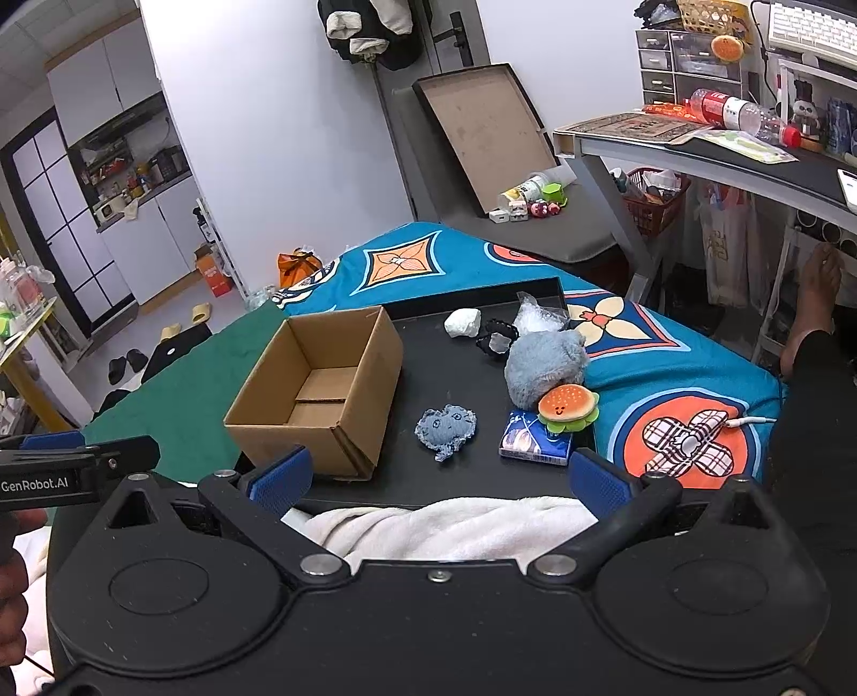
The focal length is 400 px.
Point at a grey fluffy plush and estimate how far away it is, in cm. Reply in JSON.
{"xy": [541, 364], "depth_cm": 39.5}
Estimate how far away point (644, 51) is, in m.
0.53
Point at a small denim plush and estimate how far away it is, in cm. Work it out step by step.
Location: (446, 429)
Edge pixels: (424, 446), (467, 409)
Size in pixels = sqrt((467 - 424)**2 + (446 - 409)**2) = 57 px
Physical size ~ 6.3 cm
Distance = focal length * physical size / size in pixels = 400 * 6.3 / 57 = 44.2 cm
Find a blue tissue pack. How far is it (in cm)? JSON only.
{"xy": [536, 442], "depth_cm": 38.3}
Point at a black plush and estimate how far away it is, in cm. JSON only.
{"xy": [497, 339], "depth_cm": 48.9}
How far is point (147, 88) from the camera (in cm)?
168.6
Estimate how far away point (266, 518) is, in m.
0.07
